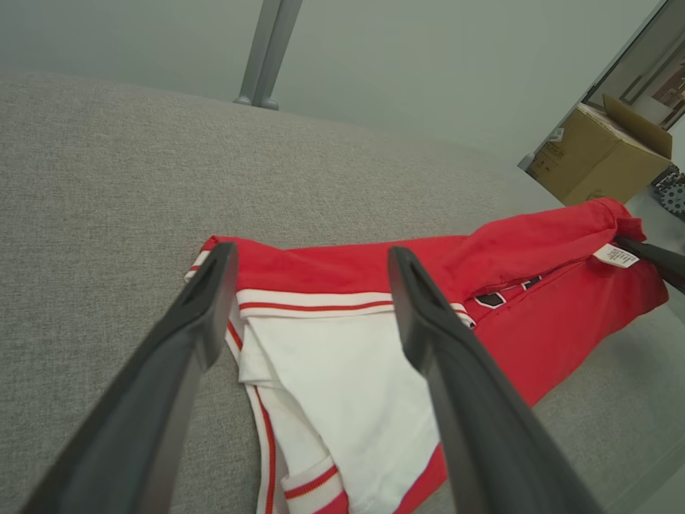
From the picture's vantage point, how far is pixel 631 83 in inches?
127.03

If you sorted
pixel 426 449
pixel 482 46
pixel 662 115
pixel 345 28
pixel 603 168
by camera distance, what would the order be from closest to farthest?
pixel 426 449, pixel 345 28, pixel 482 46, pixel 603 168, pixel 662 115

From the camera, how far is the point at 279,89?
0.700 metres

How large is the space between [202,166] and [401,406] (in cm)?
21.9

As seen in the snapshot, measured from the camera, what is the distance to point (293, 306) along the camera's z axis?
0.228m

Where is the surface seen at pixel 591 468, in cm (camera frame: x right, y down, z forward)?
(17.2, 14.6, 27.9)

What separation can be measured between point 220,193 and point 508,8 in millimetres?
793

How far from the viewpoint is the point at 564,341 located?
1.015ft

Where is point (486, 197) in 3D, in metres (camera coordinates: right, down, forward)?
(0.174, -0.073, 0.473)

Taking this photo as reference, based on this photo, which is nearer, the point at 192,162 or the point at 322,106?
the point at 192,162

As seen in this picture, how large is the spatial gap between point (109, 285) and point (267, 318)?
3.41 inches

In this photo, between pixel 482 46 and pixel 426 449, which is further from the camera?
pixel 482 46

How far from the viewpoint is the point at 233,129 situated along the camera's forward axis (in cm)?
34.4

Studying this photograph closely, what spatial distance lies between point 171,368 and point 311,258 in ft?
0.618

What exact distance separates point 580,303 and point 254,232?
0.272 metres

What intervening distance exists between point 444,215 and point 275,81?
47.2 centimetres

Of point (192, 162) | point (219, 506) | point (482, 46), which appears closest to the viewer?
point (219, 506)

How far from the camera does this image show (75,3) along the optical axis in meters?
0.433

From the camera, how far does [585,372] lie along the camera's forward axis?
0.332 m

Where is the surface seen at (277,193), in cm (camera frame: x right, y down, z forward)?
(-5.2, -5.1, 29.6)

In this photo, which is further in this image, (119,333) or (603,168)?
(603,168)

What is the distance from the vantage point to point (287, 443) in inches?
7.01

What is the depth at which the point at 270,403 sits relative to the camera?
7.42 inches
